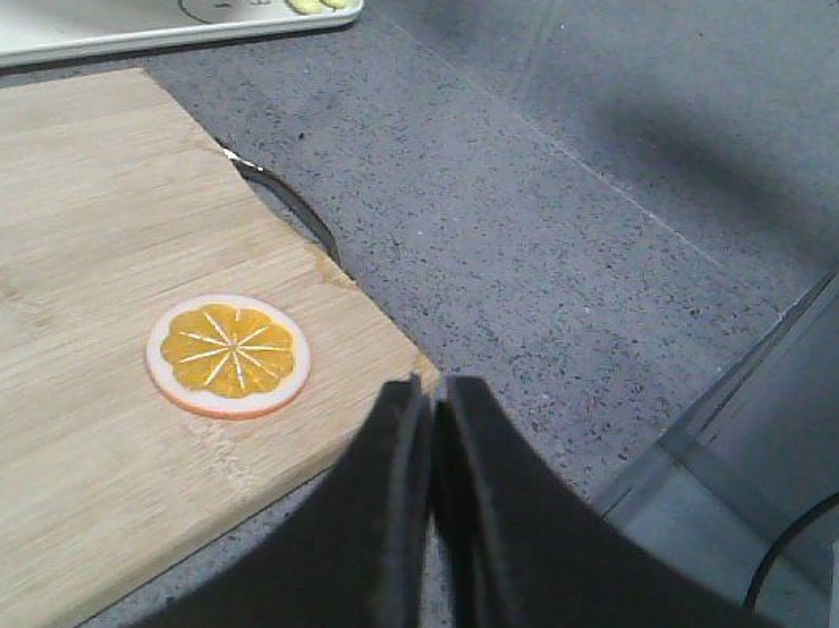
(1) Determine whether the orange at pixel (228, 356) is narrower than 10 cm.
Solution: yes
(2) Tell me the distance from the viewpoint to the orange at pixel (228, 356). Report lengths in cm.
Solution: 28.5 cm
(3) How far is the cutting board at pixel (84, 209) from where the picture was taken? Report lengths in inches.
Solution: 12.7 in
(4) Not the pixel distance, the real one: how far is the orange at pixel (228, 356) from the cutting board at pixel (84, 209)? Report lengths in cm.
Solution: 9.7 cm
